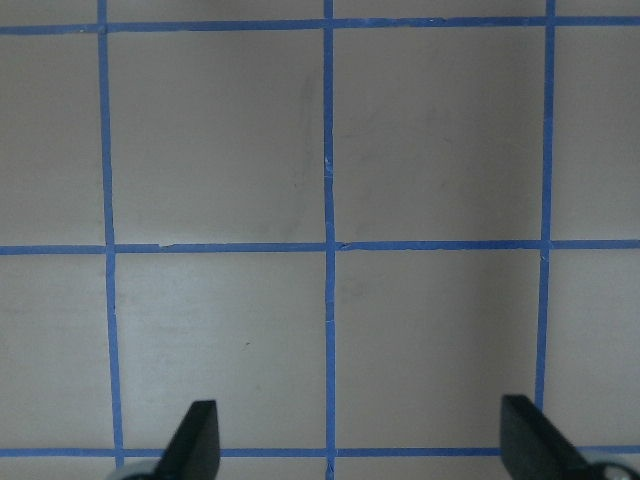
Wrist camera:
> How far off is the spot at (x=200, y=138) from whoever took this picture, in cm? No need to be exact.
51 cm, roughly.
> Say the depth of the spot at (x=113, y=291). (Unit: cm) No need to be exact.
The spot at (x=113, y=291) sits about 52 cm away.
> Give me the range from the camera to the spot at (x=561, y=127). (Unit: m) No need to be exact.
About 0.50 m.
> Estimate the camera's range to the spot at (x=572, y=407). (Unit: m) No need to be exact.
0.53 m, roughly.
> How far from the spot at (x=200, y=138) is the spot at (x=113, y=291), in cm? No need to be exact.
About 20 cm, straight-line.
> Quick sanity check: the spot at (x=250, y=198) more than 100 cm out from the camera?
No.
